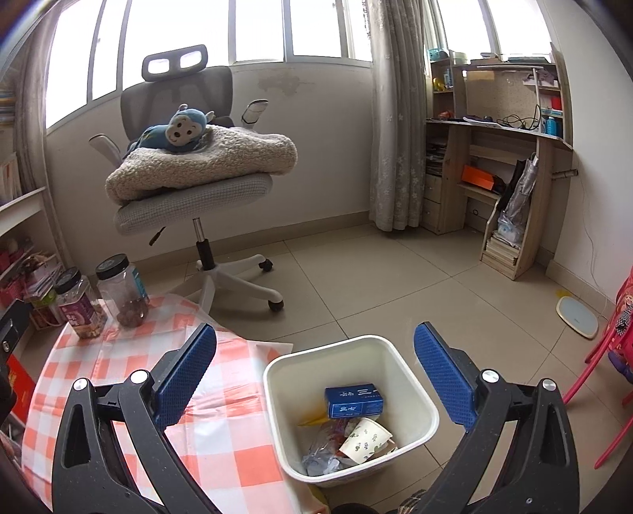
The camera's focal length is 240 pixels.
So how far is the surface at (360, 175) from the surface at (277, 278)? In centimeters, please.
86.7 centimetres.
Distance of the surface at (347, 264) from the lens? In centimeters, please.
118.5 centimetres.
Q: distance between the surface at (216, 386) and the surface at (250, 426)? In centimeters, please.
9.6 centimetres.
From this vantage point, how far off is the surface at (495, 189)? In centimeters, please.
109.6 centimetres.
Distance, the surface at (270, 146) to the surface at (347, 264)? In centimeters, please.
72.1 centimetres.
